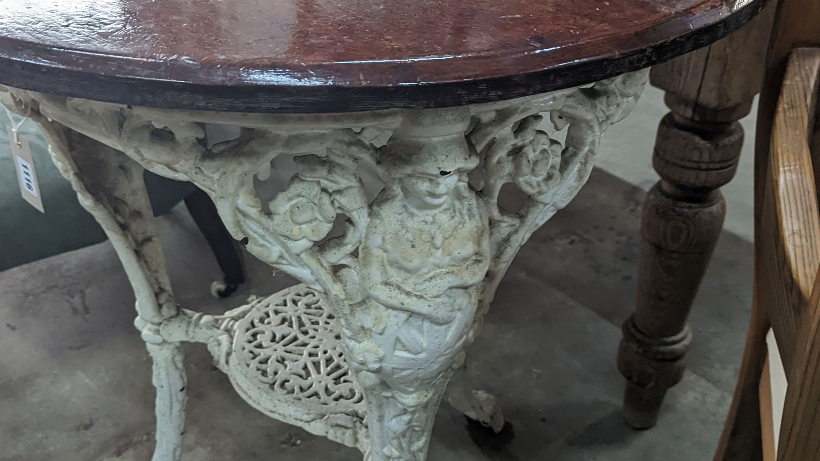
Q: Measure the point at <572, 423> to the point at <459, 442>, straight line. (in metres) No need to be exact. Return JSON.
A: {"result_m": 0.16}
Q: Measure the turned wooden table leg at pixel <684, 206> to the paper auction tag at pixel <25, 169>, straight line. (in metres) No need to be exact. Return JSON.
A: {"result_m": 0.72}
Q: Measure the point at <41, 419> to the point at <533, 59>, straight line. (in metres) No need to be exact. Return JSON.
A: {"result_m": 1.04}
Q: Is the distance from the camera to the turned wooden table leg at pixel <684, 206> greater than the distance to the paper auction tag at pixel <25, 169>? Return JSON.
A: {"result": true}
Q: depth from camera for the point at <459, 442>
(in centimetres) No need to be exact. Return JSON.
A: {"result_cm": 147}
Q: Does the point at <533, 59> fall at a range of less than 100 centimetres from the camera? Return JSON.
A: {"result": true}
